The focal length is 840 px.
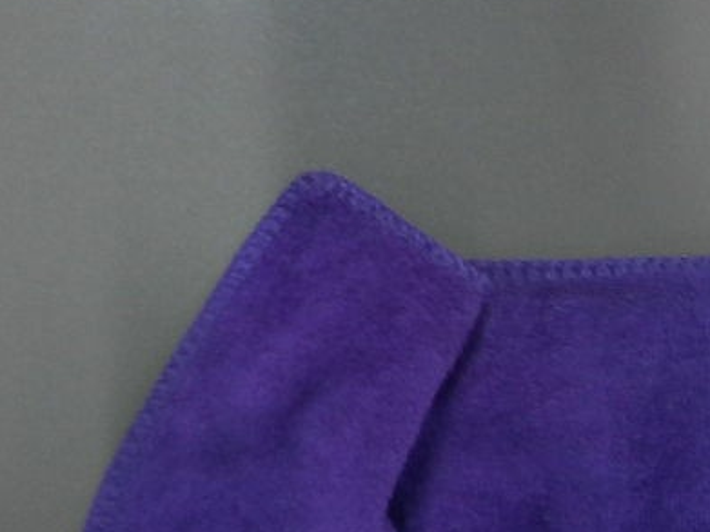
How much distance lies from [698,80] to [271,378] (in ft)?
0.418

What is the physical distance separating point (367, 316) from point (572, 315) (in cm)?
5.0

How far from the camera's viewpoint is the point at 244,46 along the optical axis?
0.690ft

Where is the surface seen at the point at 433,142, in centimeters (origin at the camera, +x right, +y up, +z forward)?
(1.9, 3.0, 21.0)

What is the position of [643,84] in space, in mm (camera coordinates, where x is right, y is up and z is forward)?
(71, 45, 208)

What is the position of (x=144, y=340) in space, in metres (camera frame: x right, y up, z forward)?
(-0.051, -0.018, 0.206)

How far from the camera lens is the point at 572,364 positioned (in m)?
0.201

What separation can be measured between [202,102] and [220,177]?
0.061 ft

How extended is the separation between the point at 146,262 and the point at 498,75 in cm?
9.8

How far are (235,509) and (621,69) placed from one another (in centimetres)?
14.3

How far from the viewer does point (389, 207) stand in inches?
8.19

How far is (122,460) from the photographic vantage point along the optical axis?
0.201m

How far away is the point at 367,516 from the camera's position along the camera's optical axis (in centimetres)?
19.7

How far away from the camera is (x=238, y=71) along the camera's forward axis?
0.210m

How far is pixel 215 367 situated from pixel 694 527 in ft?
0.391

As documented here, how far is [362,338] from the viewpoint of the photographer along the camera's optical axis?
0.200 metres

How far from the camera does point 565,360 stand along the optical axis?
7.90 inches

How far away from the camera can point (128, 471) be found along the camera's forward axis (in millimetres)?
201
